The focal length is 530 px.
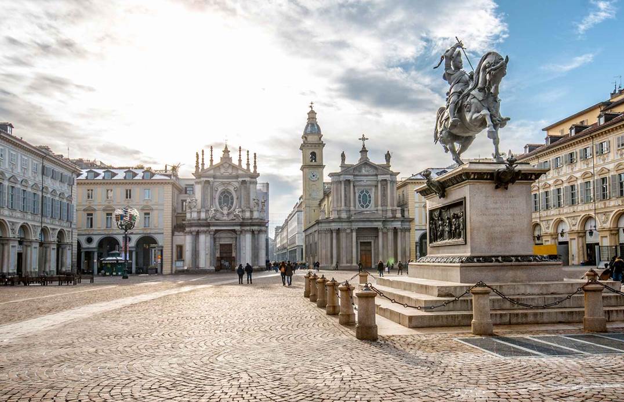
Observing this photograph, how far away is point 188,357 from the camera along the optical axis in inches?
350

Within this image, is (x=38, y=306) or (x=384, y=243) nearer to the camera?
(x=38, y=306)

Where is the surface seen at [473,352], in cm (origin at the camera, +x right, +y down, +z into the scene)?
(258, 242, 851)

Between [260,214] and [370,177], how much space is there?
659 inches

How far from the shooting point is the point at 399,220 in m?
74.2

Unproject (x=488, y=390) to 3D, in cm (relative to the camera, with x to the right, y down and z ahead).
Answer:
(209, 226, 634)

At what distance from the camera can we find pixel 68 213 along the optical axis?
186 feet

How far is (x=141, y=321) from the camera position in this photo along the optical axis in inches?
559

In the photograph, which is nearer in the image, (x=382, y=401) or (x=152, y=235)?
(x=382, y=401)

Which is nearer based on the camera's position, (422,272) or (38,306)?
(422,272)

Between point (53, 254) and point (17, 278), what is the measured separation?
54.8 ft

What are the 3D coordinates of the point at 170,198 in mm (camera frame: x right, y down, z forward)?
(-18493, -380, 69812)

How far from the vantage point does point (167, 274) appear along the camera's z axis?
6744 cm

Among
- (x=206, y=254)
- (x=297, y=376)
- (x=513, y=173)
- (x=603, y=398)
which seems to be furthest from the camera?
(x=206, y=254)

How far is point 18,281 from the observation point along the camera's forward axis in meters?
36.8

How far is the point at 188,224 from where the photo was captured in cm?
6919

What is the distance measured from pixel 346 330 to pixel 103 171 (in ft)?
216

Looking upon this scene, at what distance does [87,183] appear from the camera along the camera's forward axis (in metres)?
68.4

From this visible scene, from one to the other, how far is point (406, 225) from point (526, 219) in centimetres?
6265

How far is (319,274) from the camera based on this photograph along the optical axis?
161 ft

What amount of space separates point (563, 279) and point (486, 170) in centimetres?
331

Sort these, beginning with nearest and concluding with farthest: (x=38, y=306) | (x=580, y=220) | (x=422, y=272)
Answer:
(x=422, y=272) → (x=38, y=306) → (x=580, y=220)

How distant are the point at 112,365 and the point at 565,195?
156 ft
